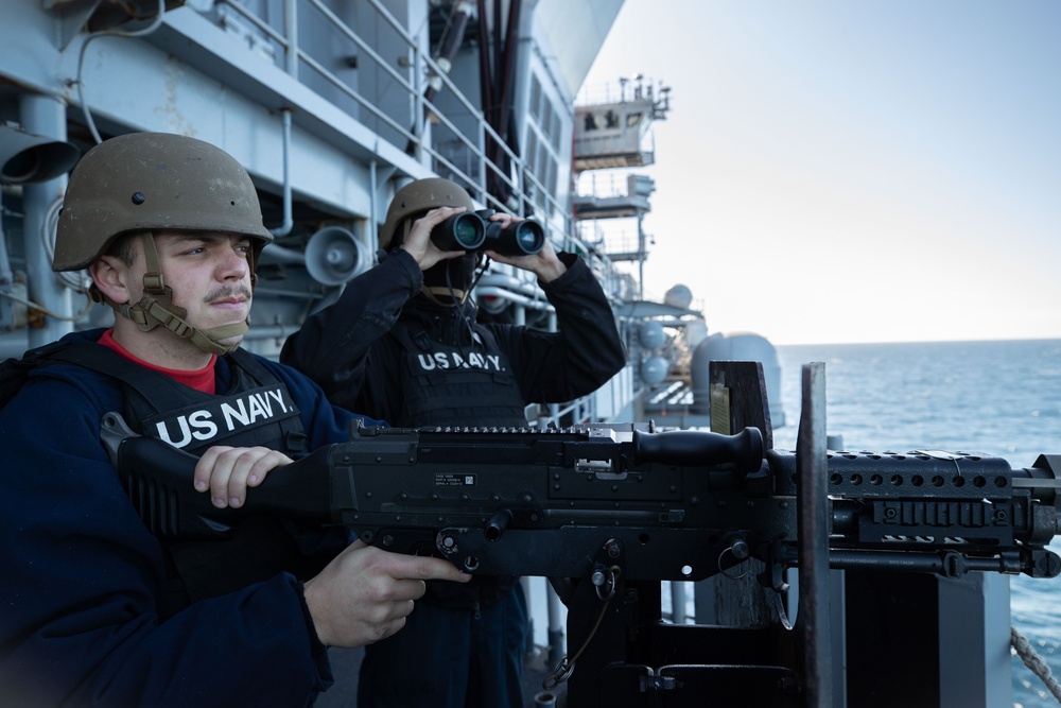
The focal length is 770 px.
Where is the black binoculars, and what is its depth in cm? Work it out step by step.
Location: (488, 235)
Opposite edges: (431, 230), (544, 239)
Apparent span = √((544 - 431)² + (239 - 230)²) = 113 px
Physical span ≈ 21.6 cm
Distance = focal length · physical span / apparent span = 770 · 21.6 / 113 = 147.2 cm
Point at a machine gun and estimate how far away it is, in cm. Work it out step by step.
Location: (623, 503)
Opposite edges: (125, 481), (1054, 518)
Apparent span = √((1054 - 125)² + (518 - 481)²) = 930 px
Physical span ≈ 104.1 cm
Distance = focal length · physical span / apparent span = 770 · 104.1 / 930 = 86.2 cm
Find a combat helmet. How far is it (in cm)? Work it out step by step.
Location: (156, 205)
Opposite edges: (71, 175), (256, 262)
Apparent span = √((256 - 71)² + (262 - 175)²) = 204 px
Physical span ≈ 25.5 cm
Distance = focal length · physical span / apparent span = 770 · 25.5 / 204 = 96.2 cm
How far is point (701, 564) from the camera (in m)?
0.841
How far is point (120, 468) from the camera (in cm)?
84.7
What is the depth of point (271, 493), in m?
0.890
